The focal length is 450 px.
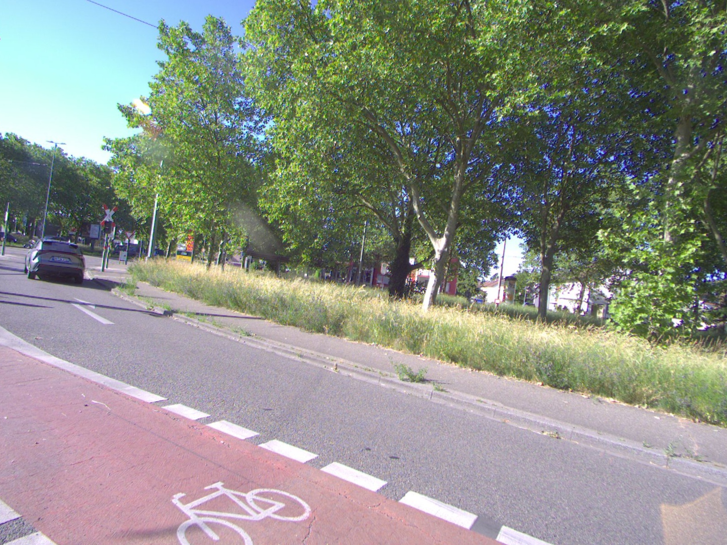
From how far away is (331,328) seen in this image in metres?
11.4

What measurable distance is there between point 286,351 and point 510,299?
50298 mm

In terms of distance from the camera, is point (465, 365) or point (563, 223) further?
point (563, 223)

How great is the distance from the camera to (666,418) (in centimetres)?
682

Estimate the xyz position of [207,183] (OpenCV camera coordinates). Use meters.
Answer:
(-8.98, -4.94, 25.78)

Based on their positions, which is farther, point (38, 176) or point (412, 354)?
point (38, 176)

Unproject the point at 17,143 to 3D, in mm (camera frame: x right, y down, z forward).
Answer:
(-53213, -19073, 68168)

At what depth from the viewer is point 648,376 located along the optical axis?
7.78 meters

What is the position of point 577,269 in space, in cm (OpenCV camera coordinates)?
(2377, -34, 5057)

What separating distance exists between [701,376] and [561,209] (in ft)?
76.9

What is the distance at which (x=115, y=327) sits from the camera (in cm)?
942

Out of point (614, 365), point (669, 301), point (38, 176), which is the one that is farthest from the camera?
point (38, 176)

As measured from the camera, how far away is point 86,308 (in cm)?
1166

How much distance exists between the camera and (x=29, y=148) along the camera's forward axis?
78525 mm

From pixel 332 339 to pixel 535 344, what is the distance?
4.61 m

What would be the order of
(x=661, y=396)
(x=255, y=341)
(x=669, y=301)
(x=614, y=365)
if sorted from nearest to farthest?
1. (x=661, y=396)
2. (x=614, y=365)
3. (x=255, y=341)
4. (x=669, y=301)

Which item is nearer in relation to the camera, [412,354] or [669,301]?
[412,354]

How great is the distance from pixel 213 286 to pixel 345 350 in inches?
334

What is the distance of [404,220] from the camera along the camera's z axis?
33941 mm

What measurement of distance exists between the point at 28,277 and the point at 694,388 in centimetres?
2192

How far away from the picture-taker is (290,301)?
1361 cm

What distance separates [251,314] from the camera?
13880 millimetres

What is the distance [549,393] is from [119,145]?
885 inches
